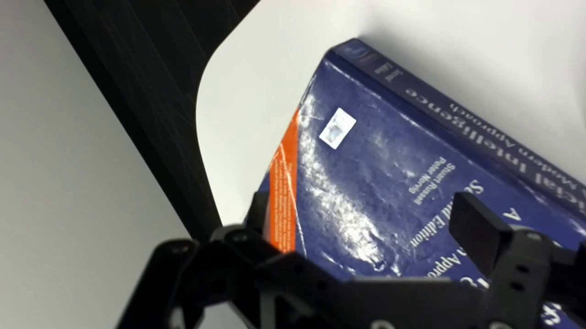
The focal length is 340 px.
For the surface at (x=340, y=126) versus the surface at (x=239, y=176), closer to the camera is the surface at (x=340, y=126).
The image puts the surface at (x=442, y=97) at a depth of 0.21 meters.
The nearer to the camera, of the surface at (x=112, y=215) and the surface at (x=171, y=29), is the surface at (x=171, y=29).
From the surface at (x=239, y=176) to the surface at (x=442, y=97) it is 0.24 meters.
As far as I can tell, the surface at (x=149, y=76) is 1.73 meters from the camera.
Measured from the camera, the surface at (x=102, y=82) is 1.97 meters away.
